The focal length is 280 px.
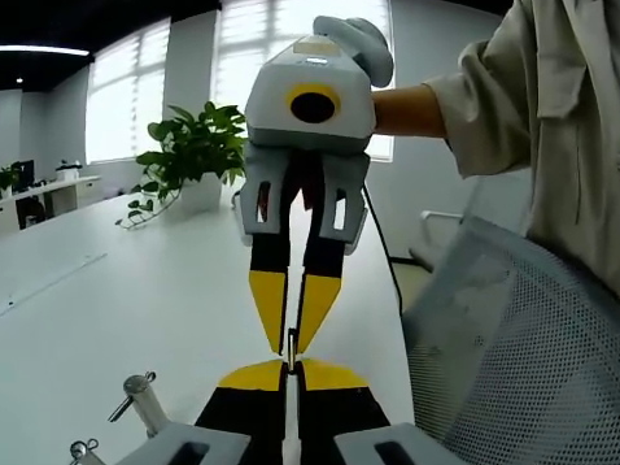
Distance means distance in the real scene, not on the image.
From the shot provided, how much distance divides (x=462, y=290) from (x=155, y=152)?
0.812 meters

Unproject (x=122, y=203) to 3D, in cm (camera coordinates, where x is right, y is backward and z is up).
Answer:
(-79.0, -96.3, 13.1)

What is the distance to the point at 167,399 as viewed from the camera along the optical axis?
18.7 centimetres

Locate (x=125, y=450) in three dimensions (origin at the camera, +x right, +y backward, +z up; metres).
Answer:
(-0.138, -0.124, -0.169)

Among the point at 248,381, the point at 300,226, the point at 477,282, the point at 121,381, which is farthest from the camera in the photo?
the point at 300,226

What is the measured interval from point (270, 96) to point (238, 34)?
2912mm

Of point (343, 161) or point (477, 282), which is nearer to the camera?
point (343, 161)

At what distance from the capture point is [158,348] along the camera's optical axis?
249 mm

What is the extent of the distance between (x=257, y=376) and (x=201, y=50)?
10.200 feet

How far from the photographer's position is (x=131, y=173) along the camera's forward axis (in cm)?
280.5

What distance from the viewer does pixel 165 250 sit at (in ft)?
1.706

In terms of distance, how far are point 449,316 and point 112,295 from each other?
0.460 m

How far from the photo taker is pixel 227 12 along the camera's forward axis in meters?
2.121

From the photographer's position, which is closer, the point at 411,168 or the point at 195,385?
the point at 195,385

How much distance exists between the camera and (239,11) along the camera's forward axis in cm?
210.0

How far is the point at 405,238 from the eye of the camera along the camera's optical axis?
7.963ft

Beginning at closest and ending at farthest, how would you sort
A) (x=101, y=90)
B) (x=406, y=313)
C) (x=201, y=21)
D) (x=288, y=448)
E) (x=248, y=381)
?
1. (x=248, y=381)
2. (x=288, y=448)
3. (x=406, y=313)
4. (x=201, y=21)
5. (x=101, y=90)

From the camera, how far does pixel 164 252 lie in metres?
0.503

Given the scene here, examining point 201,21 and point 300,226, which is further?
point 201,21

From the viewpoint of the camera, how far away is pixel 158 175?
71.5 centimetres

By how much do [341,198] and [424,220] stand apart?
1.582 meters

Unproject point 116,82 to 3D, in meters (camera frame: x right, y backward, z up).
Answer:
(-2.546, -2.594, 2.068)

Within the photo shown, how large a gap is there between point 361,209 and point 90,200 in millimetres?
3344
